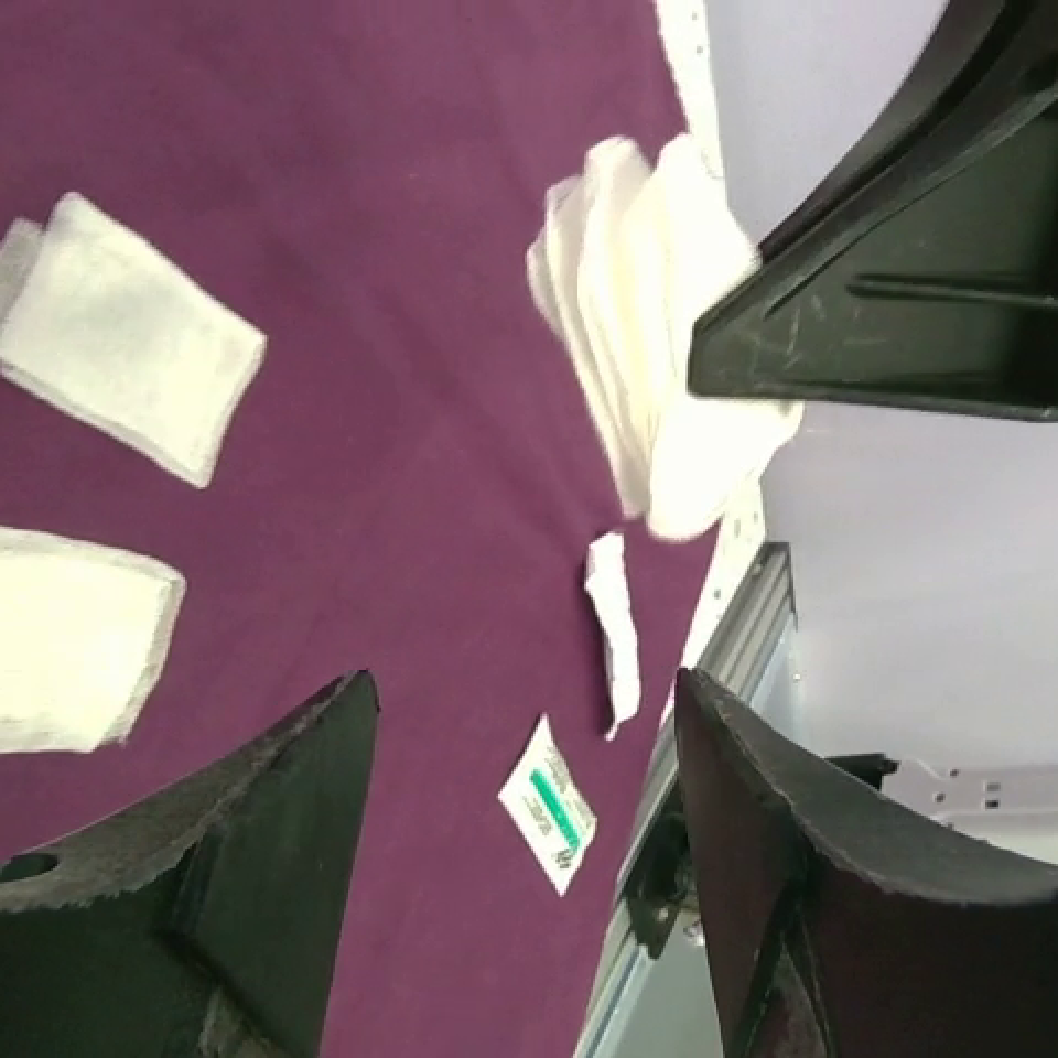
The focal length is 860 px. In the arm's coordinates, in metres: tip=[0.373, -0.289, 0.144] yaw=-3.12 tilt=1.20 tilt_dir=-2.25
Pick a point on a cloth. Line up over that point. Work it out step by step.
Cloth: pixel (9, 640)
Spot straight below the gripper: (86, 618)
Offset right in the image ≈ -0.019 m
Offset up in the image ≈ -0.003 m
Image right, in the arm's axes = (cos(yaw), sin(yaw)) = (cos(-3.12), sin(-3.12)) = (-1.000, -0.022)
Image up, in the arm's axes = (-sin(yaw), cos(yaw)) = (0.022, -1.000)
Move = offset right × image right + offset up × image up = -0.019 × (-1.000, -0.022) + (-0.003) × (0.022, -1.000) = (0.019, 0.003) m
Goal = tip + move = (0.373, -0.289) + (0.019, 0.003) = (0.392, -0.286) m
Distance to move = √(0.019² + 0.003²) = 0.019 m
Lined up to begin with (within 0.02 m)? 0.019 < 0.02, so yes
